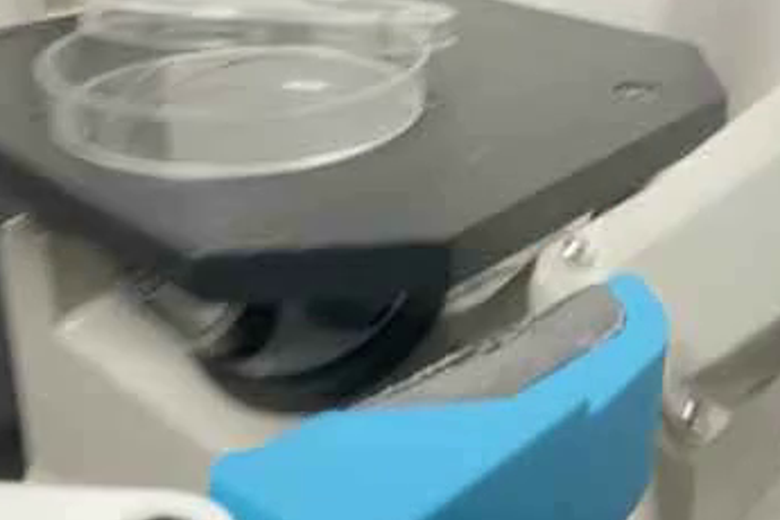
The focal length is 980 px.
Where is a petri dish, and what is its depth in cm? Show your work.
Position in the image: (333, 53)
Opposite edges: (36, 80), (423, 90)
Apparent span = √((423 - 36)² + (90 - 80)²) = 387 px
Physical span ≈ 9.9 cm
Depth = focal length × physical span / apparent span = 980 × 9.9 / 387 = 25.1 cm
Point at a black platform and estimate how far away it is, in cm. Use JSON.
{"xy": [555, 109], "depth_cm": 24.8}
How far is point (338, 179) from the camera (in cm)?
20.6
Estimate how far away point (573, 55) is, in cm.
28.9
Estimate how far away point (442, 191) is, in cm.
20.1
